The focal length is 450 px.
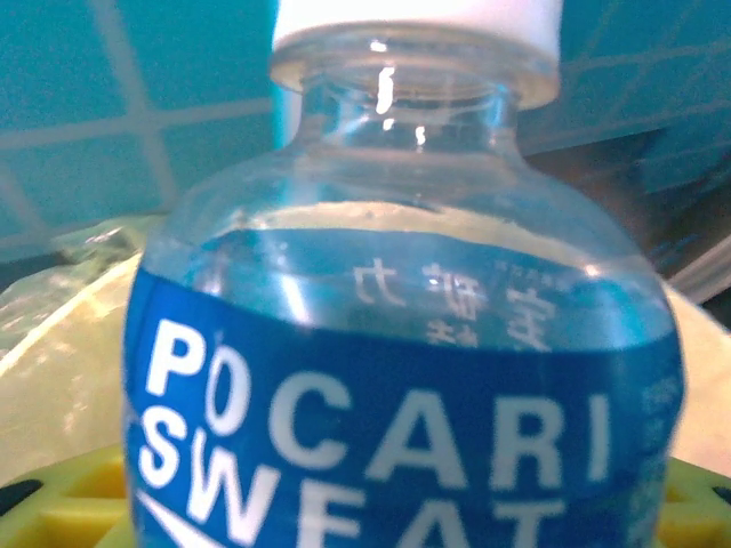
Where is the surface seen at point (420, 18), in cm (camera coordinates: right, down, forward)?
(1.1, -5.1, 8.8)

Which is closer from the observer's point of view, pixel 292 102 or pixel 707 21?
pixel 292 102

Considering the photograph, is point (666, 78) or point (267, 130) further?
point (666, 78)

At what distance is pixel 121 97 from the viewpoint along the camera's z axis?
0.351ft

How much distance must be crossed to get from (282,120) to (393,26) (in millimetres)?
53

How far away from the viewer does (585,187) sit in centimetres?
24.4

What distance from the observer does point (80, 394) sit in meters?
0.12

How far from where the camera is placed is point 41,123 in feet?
0.34

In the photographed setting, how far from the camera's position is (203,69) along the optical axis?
109 mm

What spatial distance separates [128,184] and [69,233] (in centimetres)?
2.7

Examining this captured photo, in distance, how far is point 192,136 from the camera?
0.406 feet

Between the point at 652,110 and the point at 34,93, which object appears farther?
the point at 652,110

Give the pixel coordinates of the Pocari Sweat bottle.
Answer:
(400, 354)

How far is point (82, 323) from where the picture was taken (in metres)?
0.12

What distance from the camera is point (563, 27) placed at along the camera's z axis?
14.0 cm

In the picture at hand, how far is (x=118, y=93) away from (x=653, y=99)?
21.1 cm

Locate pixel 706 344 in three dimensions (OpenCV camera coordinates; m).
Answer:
(0.118, 0.025, 0.153)
